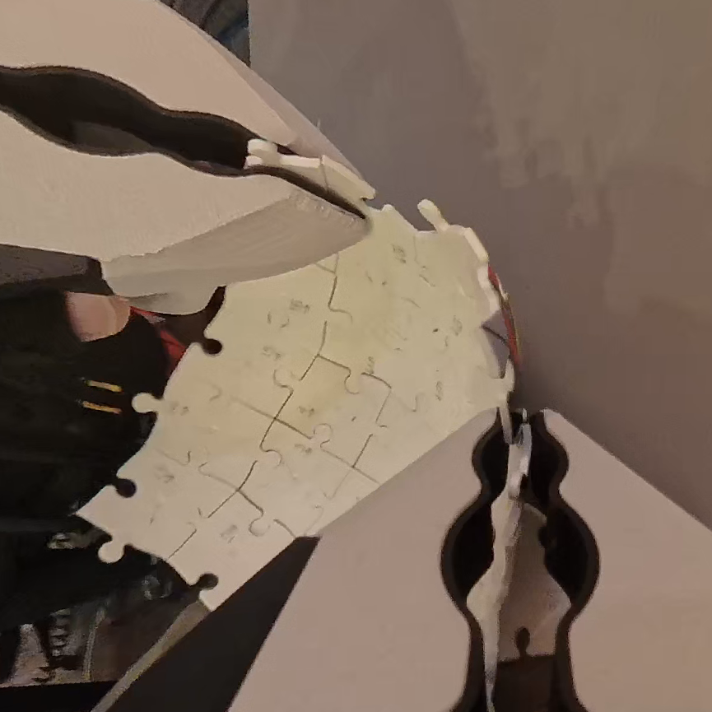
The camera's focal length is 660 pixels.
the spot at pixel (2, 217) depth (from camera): 15cm
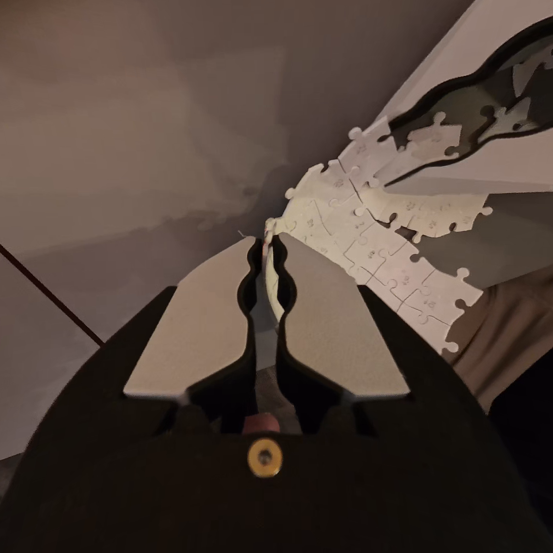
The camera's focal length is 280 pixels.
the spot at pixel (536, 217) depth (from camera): 20cm
